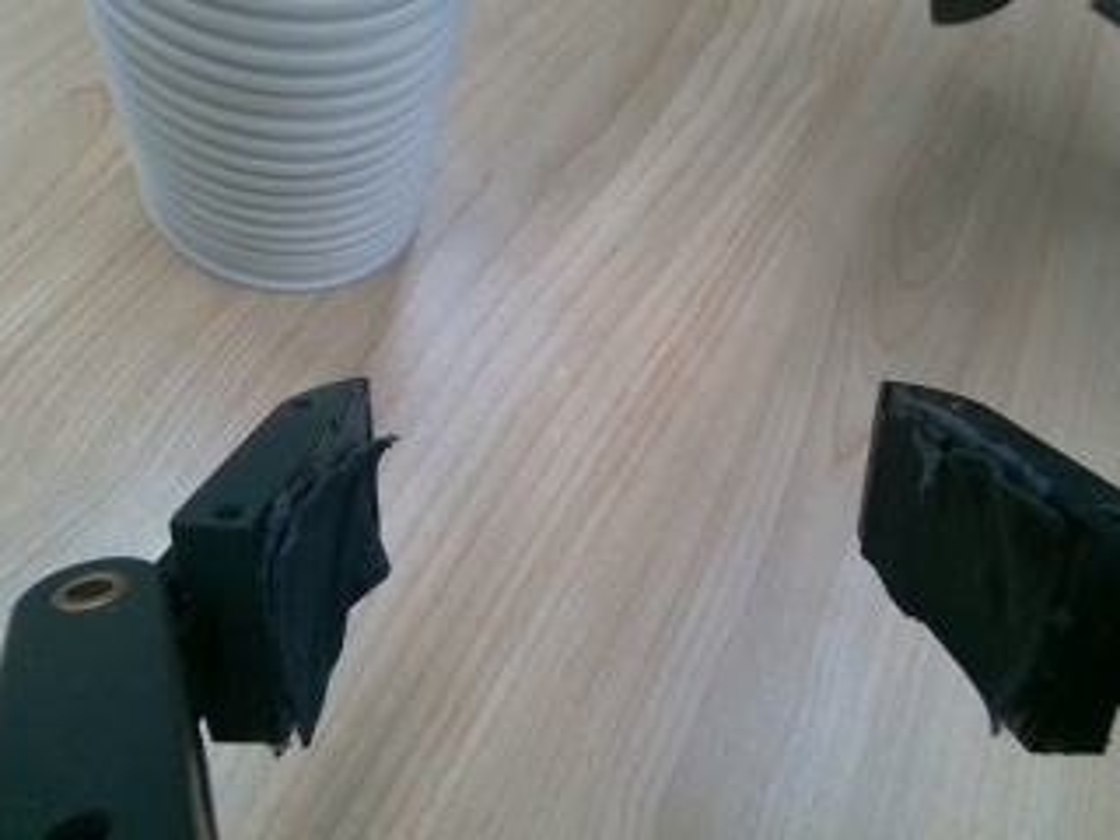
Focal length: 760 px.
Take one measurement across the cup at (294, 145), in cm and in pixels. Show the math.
Physical size ≈ 6.5 cm
Endpoints: (127, 145), (435, 145)
Size in the image = 435 - 127 = 308 px
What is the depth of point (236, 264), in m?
0.179
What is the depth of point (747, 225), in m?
0.239
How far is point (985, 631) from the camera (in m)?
0.081
